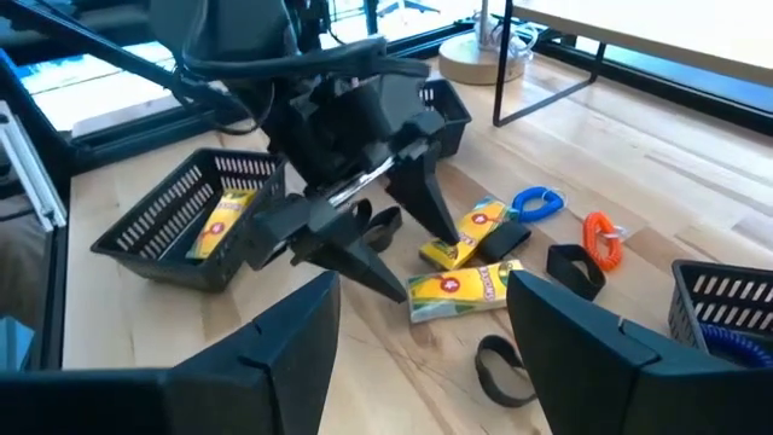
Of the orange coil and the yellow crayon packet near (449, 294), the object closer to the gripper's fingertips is the yellow crayon packet.
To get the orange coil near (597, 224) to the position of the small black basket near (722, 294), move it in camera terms 3.9 cm to the right, 4.7 cm down and 9.4 cm back.
